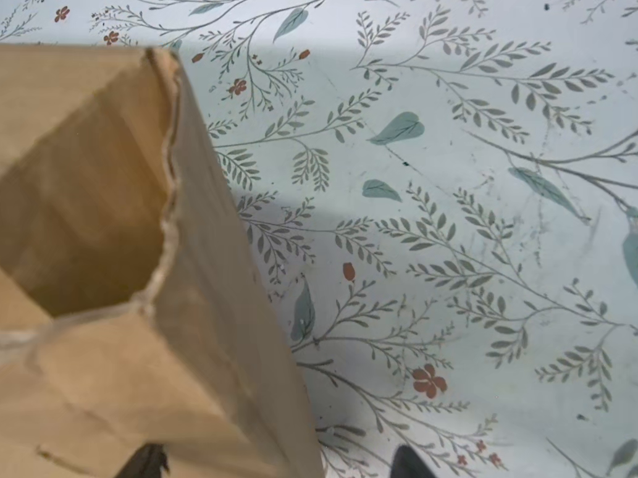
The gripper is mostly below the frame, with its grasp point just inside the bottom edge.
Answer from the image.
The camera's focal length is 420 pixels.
gripper-frame in-plane fingertip move to the cardboard box at (43, 151): Left: 36 mm, up: 68 mm
